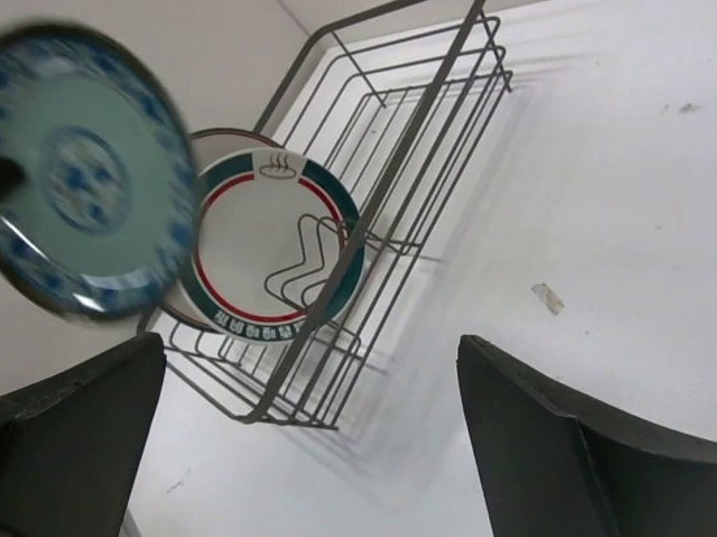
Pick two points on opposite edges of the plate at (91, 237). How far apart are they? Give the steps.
True size ≈ 14.6 cm
Edge pixels: (46, 24), (109, 318)
Size in the image = √((109 − 46)² + (318 − 24)²) = 301 px
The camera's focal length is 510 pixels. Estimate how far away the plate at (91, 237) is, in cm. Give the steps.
Distance from the camera = focal length × true size ÷ size in the image = 510 × 14.6 ÷ 301 = 24.7 cm
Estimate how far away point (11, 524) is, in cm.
7.9
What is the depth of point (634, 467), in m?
0.063
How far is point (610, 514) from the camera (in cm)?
6.8
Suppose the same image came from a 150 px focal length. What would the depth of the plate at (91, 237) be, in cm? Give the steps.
Distance from the camera = focal length × true size ÷ size in the image = 150 × 14.6 ÷ 301 = 7.3 cm
